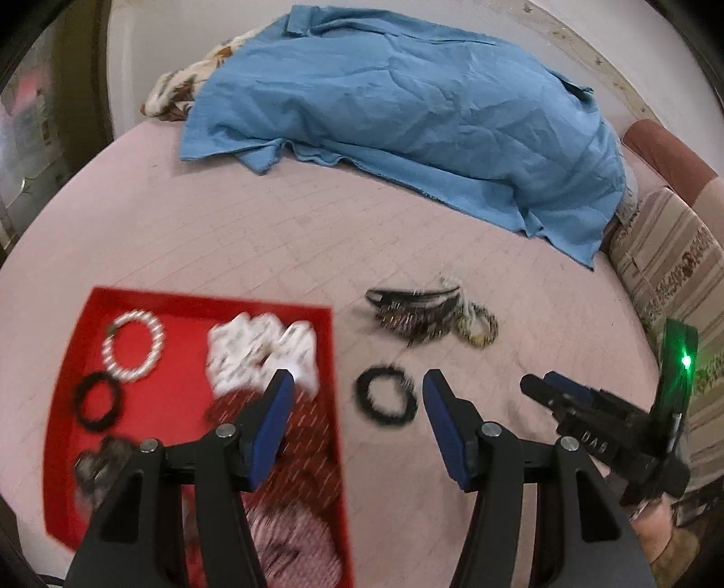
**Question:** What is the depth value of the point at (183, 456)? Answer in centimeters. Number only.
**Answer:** 6.3

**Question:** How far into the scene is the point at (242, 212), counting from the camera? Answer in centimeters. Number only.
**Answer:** 32.2

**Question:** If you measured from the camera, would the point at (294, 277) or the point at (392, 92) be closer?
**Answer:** point at (294, 277)

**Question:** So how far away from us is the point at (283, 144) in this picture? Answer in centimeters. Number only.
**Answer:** 41.8

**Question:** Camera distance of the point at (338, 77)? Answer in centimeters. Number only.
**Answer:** 38.2

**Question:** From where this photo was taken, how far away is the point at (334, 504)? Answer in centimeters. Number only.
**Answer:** 14.1

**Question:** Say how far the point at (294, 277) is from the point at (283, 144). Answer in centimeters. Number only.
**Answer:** 29.3

